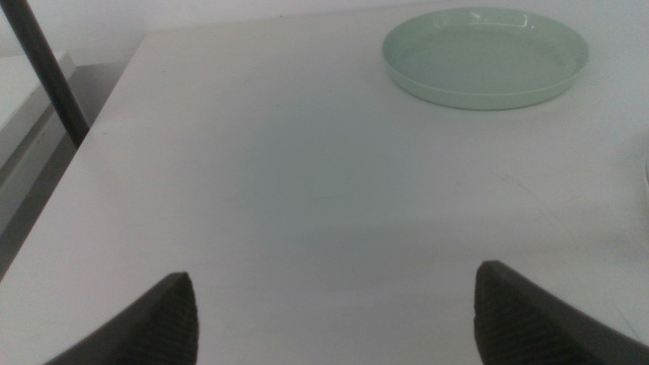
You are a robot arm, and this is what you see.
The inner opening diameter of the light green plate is 17.8 cm.
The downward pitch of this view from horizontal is 39 degrees.
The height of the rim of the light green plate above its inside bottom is 1.5 cm.
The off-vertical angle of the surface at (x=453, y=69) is 90 degrees.
